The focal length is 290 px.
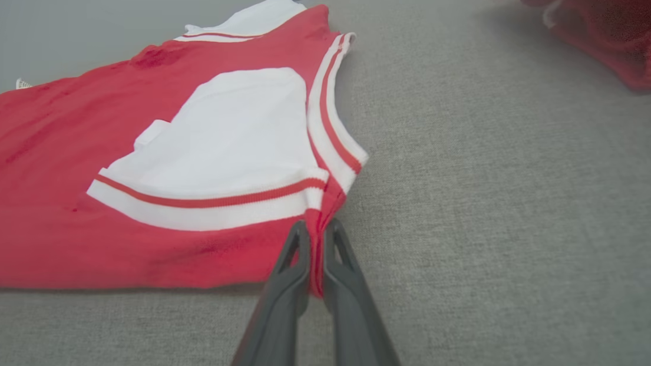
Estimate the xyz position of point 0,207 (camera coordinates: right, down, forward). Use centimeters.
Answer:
(-22.9, 1.7, 18.5)

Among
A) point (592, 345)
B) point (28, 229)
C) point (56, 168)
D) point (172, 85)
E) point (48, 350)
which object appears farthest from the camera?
point (172, 85)

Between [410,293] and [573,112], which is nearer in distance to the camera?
[410,293]

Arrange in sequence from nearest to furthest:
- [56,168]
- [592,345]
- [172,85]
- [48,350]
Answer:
[592,345]
[48,350]
[56,168]
[172,85]

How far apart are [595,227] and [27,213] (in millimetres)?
307

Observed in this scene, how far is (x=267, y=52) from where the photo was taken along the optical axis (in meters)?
0.238

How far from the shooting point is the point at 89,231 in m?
0.154

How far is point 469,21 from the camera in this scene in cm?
22.8

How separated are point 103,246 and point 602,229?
0.232 m

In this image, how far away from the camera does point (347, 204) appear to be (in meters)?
0.145

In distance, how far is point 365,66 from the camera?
8.39 inches

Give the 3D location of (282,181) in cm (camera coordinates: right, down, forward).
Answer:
(-2.1, -0.1, 14.1)

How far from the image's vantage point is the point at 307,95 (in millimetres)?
186

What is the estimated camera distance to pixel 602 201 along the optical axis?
123 millimetres

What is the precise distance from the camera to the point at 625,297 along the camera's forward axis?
10.2cm

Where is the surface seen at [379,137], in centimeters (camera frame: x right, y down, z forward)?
(3.0, -2.5, 16.7)

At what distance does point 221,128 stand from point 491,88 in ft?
0.534

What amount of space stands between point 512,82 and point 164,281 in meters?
0.218

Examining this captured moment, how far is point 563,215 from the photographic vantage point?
0.123 metres

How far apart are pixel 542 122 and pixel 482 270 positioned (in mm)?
88

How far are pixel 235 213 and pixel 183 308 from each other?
0.050 metres

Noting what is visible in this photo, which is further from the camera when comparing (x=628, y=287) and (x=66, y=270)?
(x=66, y=270)

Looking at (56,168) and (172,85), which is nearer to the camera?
(56,168)
